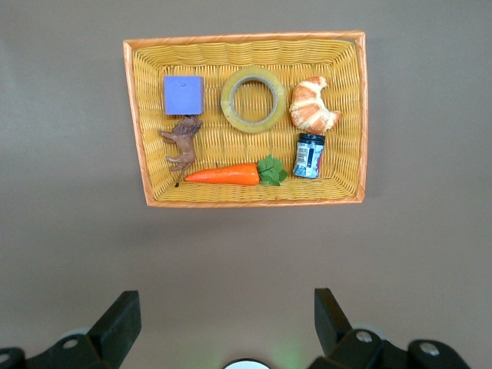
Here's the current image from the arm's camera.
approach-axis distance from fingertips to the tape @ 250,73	38.3 cm.
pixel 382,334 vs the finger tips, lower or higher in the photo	Lower.
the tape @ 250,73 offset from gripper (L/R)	Right 1.9 cm.
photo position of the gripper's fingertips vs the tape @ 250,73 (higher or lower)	Lower.
